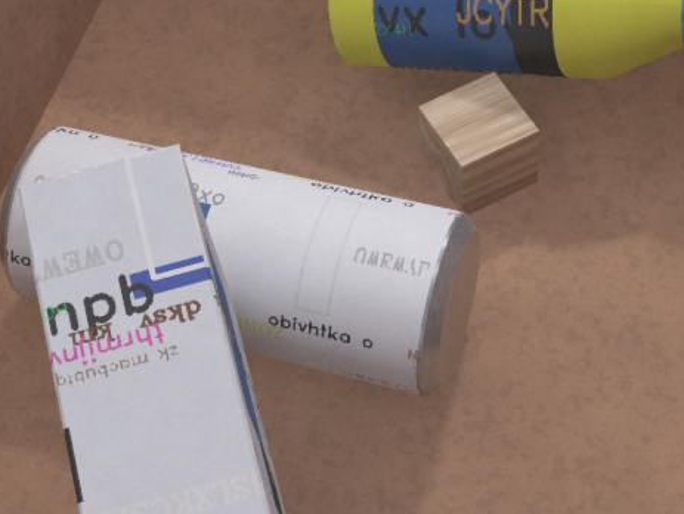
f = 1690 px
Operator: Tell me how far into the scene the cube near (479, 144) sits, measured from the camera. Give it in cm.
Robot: Somewhere near 51.3 cm.
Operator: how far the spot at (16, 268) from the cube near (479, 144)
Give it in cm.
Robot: I get 14.3 cm.
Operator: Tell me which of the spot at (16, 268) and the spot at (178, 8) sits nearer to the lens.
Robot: the spot at (16, 268)
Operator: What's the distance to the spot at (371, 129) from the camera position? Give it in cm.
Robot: Close to 55.3 cm.
